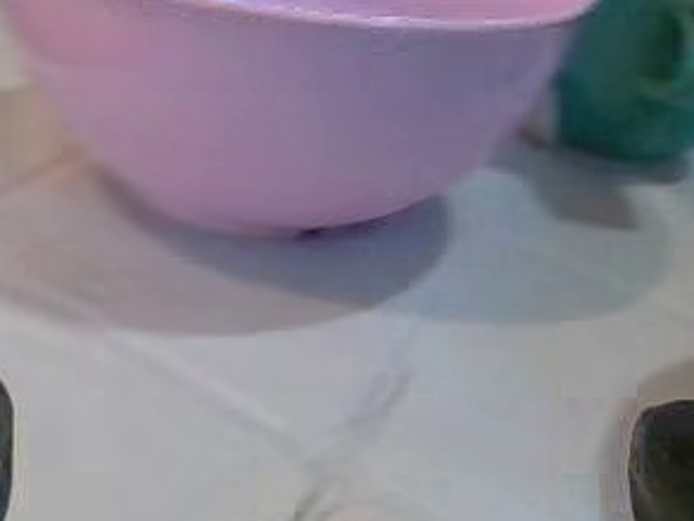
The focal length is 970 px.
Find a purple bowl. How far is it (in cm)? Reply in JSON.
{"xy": [281, 36], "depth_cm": 17.1}
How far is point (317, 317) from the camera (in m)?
0.214
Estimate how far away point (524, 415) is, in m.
0.195
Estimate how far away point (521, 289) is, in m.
0.235
